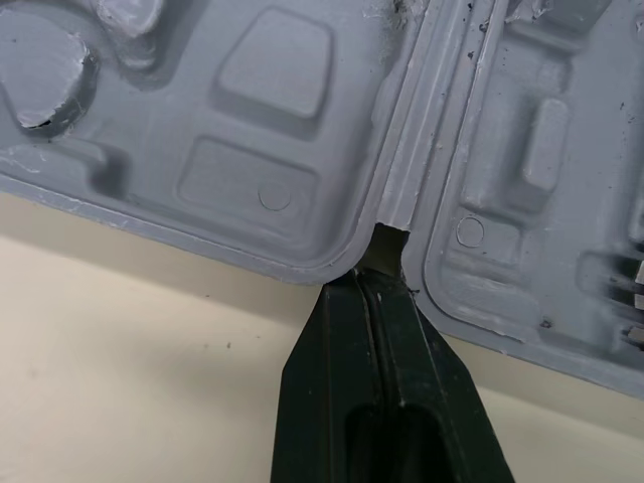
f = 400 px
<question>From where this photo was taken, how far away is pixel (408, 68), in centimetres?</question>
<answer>~10.1 cm</answer>
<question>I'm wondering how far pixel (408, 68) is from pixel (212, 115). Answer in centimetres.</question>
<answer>~5.2 cm</answer>
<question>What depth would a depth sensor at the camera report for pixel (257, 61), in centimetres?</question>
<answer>~10.7 cm</answer>
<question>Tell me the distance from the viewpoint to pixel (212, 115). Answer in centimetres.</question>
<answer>~10.4 cm</answer>
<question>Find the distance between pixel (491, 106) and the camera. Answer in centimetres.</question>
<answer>~11.0 cm</answer>
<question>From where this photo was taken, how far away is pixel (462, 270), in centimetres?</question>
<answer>~10.0 cm</answer>
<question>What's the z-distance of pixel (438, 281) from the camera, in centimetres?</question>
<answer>~9.1 cm</answer>
